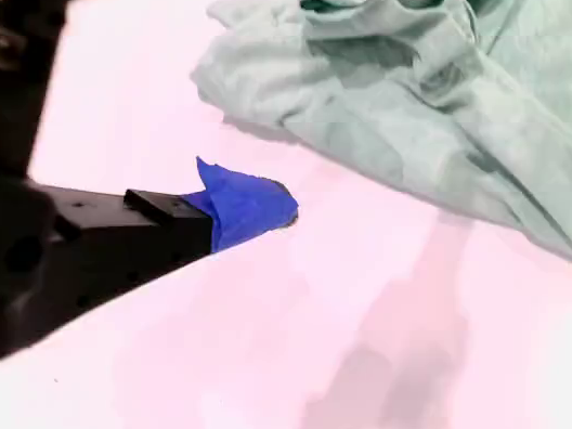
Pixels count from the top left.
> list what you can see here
a black gripper with a blue tip, a crumpled pale green cloth and a pale surface.
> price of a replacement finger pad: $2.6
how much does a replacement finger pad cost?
$2.6
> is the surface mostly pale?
yes, it's a very pale, pinkish white.
> Please determine how far apart the surface at (424,335) and the table near (338,378) are. A rough figure will do.
39 millimeters or so.
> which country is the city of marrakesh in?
morocco
> Who is nearer to the camera, the table near (338,378) or the surface at (430,420)?
The surface at (430,420), it seems.
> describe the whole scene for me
a black gripper with a blue-covered tip reaches in from the left over a bright, pinkish-white surface. a crumpled pale green fabric lies toward the upper right, and soft shadows fall across the lower right.
